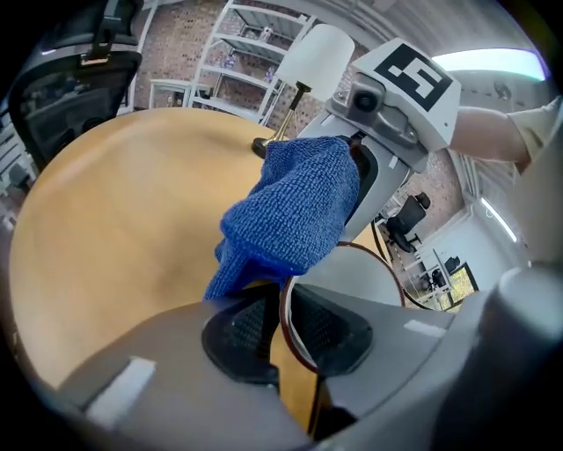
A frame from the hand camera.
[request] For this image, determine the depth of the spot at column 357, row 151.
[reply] 0.11 metres
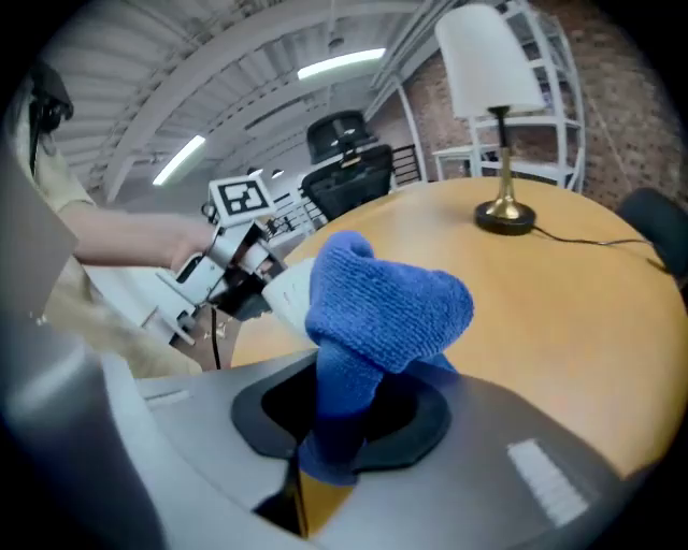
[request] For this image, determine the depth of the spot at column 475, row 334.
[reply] 0.14 metres
